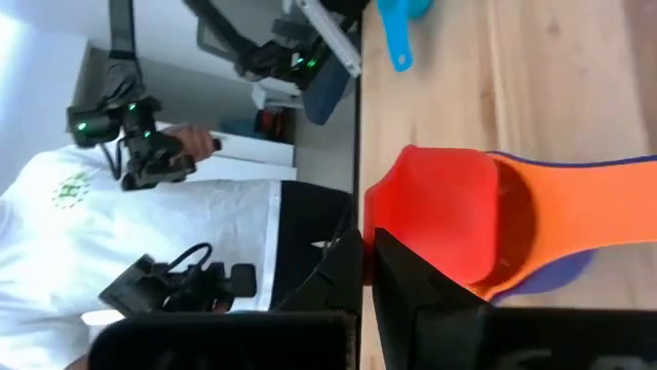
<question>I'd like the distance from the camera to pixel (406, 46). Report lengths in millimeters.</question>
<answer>Roughly 345 millimeters.</answer>
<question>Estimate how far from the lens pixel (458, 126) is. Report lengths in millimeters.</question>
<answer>Pixel (458, 126) sits about 297 millimeters away.</answer>
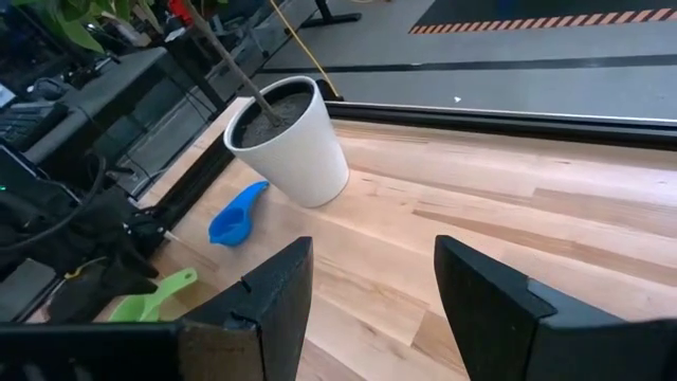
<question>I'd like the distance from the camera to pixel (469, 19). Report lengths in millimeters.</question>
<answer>Roughly 2410 millimeters.</answer>
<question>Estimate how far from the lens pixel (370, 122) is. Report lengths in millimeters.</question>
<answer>Pixel (370, 122) sits about 560 millimeters away.</answer>
